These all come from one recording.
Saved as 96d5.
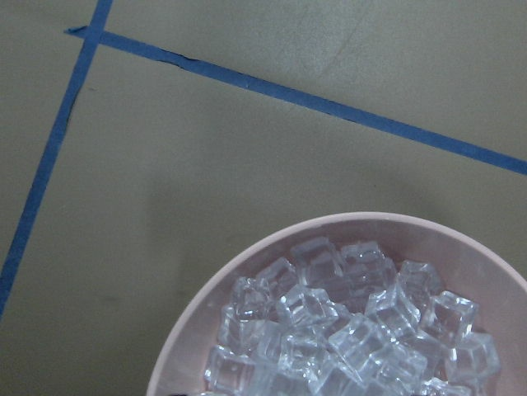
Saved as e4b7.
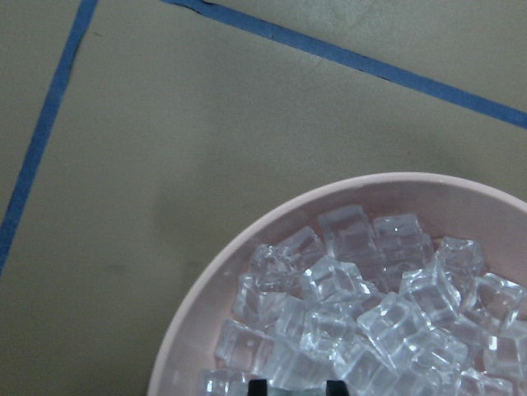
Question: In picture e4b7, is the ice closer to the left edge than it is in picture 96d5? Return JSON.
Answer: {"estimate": "yes"}

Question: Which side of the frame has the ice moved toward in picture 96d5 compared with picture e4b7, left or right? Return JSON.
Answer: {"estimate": "right"}

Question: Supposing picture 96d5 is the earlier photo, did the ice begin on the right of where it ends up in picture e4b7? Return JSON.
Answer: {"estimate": "yes"}

